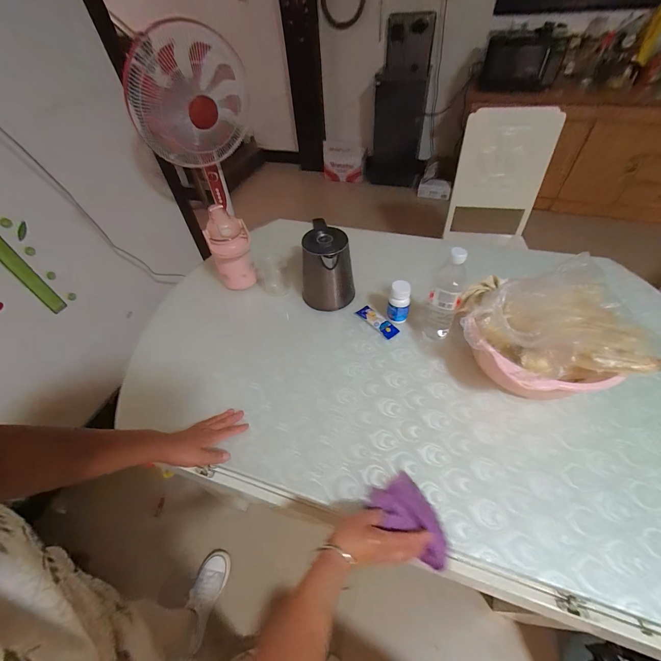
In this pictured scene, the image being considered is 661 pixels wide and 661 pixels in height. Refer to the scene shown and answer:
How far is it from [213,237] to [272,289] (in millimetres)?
208

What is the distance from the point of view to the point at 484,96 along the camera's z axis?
7.068ft

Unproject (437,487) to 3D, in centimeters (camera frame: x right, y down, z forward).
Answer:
(18.4, 26.9, 52.1)

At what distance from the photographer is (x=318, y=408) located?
63.2 cm

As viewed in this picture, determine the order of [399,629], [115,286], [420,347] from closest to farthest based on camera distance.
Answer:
1. [420,347]
2. [399,629]
3. [115,286]

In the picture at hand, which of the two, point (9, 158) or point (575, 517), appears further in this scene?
point (9, 158)

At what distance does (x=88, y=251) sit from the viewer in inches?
45.53

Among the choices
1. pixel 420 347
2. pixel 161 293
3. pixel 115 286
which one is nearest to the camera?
pixel 420 347

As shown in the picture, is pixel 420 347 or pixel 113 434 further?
pixel 420 347

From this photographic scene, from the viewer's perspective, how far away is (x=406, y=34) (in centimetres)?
188.3

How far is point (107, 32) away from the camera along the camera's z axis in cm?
106.3

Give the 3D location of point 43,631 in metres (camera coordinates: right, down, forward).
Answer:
(-0.186, 0.195, 0.197)

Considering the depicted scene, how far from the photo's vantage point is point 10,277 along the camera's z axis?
97.5 centimetres

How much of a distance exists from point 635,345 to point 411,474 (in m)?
0.42

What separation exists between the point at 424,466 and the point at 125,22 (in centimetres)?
259.1

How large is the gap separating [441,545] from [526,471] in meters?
0.20

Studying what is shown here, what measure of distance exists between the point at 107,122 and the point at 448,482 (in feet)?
5.10

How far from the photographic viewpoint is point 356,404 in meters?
0.63

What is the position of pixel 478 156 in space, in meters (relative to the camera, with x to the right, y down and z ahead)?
(0.662, -0.778, 1.362)

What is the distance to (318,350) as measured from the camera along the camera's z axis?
728 mm

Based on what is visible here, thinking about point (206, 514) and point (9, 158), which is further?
point (206, 514)

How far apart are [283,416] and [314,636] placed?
13.79 inches

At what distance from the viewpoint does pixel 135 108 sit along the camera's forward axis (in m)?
1.10
